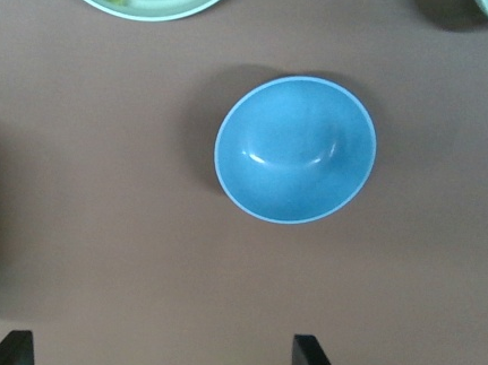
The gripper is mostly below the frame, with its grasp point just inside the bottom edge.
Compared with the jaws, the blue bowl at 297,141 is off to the right.
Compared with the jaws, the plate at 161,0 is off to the left.
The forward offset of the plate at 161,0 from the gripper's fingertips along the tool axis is 0.218 metres.
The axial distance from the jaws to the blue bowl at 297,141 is 0.261 metres.
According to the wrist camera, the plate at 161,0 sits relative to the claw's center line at 0.204 metres up.
